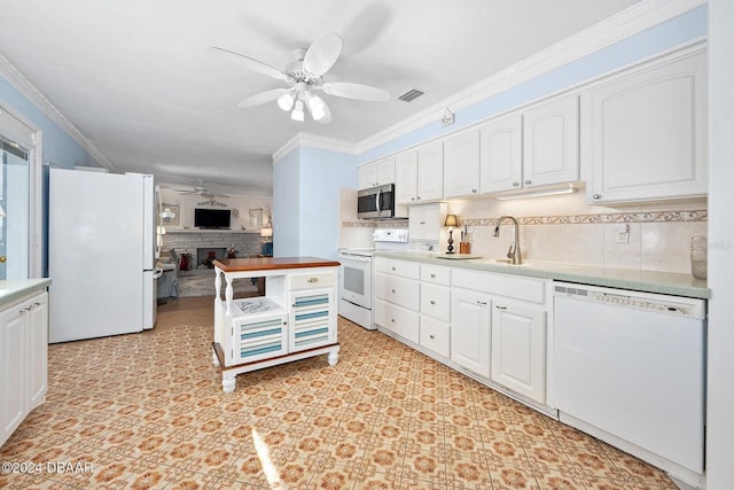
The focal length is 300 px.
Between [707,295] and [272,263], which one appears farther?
[272,263]

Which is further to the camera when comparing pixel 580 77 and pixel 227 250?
pixel 227 250

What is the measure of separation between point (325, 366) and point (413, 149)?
8.34ft

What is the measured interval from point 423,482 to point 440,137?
9.47 feet

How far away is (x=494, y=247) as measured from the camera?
2.95 metres

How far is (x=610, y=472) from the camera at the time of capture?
147 cm

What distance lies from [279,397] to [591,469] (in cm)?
185

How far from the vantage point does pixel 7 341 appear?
4.88ft

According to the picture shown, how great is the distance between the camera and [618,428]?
5.15ft

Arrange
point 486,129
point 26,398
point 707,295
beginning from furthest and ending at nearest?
1. point 486,129
2. point 26,398
3. point 707,295

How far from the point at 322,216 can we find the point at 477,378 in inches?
115

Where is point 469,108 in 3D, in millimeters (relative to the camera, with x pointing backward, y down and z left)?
(-2824, -1287, -968)

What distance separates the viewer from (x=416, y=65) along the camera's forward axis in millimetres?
2418

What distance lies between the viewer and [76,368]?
8.27 ft

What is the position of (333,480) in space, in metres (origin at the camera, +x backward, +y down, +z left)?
(-1.41, 1.10, 0.16)

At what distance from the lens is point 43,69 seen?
2.52 m

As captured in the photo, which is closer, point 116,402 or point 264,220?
point 116,402

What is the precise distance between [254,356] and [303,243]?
7.07 ft

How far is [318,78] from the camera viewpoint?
7.20 feet

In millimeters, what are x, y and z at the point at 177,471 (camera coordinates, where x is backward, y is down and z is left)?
(-1443, 1089, 915)

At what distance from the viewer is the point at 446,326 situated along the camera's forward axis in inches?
102

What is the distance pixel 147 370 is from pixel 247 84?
2652mm

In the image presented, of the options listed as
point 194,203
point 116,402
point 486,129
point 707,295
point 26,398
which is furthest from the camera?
point 194,203
